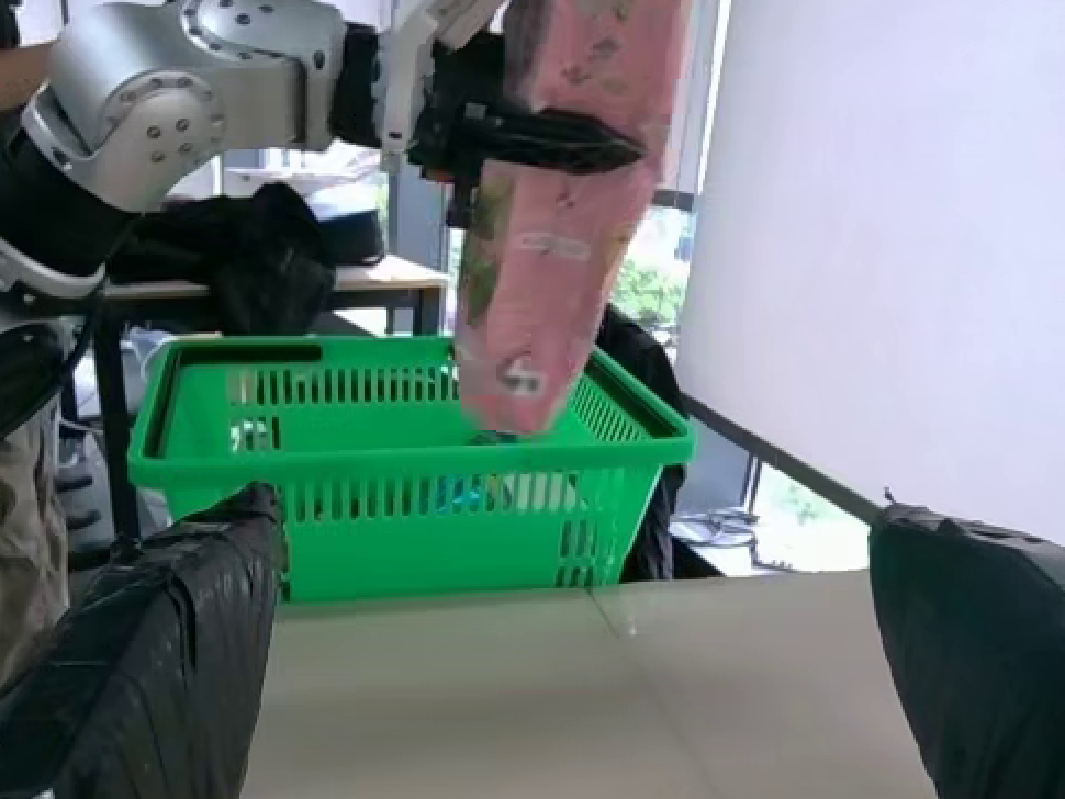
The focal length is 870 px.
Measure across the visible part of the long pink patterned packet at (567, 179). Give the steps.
Actual size: about 7.2 cm
Edge pixels: (485, 165), (652, 195)
Size in pixels = sqrt((652 - 485)^2 + (195 - 165)^2) = 170 px
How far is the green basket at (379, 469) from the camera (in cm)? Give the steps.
Actual size: about 36.4 cm
Edge pixels: (130, 469), (659, 469)
Size in pixels = 659 - 130 = 529 px
Distance from the camera = focal length * actual size / size in pixels = 870 * 36.4 / 529 = 59.9 cm
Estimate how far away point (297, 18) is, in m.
0.337
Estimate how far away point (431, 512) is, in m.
0.628
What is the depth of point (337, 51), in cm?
34.0
